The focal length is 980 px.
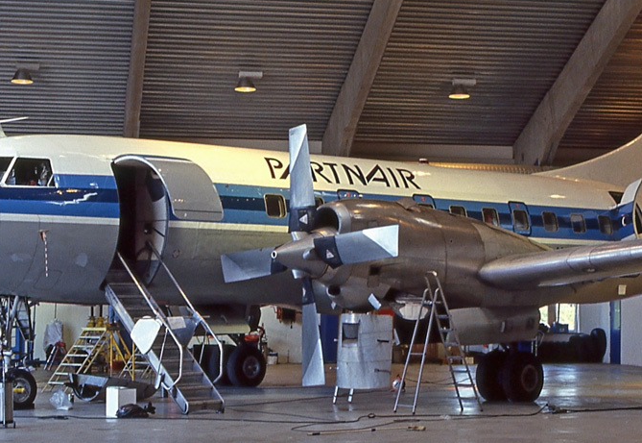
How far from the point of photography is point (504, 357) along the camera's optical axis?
1462 cm

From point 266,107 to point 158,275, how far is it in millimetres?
13134

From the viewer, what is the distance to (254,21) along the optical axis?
23.9m

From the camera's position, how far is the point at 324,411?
12.7 metres

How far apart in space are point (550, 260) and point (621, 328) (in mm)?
17407

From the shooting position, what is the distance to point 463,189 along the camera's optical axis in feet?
56.0

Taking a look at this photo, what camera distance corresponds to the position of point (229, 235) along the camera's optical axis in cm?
1479

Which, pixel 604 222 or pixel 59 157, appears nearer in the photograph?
pixel 59 157

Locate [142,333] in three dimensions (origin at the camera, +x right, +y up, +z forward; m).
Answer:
(-2.29, -1.44, 12.56)

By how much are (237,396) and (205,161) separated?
12.0 ft

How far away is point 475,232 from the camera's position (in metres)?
13.4

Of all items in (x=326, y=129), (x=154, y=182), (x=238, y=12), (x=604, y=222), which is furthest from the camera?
(x=326, y=129)

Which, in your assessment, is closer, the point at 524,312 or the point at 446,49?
the point at 524,312

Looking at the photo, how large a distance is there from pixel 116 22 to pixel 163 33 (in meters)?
1.19

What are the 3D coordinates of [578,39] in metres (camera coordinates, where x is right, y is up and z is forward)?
(6.61, 4.66, 25.69)

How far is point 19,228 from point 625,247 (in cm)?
785

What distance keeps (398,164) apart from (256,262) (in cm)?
375

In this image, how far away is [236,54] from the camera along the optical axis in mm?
24787

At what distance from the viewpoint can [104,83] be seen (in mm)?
25081

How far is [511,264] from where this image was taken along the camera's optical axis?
1306 centimetres

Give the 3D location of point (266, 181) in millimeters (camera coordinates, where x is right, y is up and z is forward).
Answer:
(-862, 633, 15511)

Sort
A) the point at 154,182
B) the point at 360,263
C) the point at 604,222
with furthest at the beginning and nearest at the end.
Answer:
the point at 604,222, the point at 154,182, the point at 360,263
